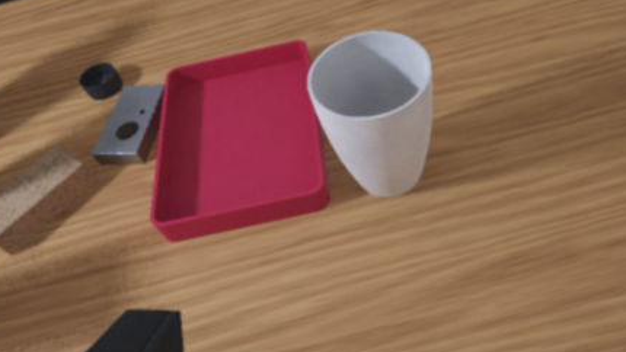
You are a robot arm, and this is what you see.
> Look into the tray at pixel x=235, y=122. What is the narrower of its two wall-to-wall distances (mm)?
Roughly 115 mm
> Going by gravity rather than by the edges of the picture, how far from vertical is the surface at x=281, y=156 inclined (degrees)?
Roughly 90 deg
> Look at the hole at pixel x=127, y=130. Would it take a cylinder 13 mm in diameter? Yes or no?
Yes
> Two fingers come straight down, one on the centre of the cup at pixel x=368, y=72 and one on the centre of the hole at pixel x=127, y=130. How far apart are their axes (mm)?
Roughly 214 mm
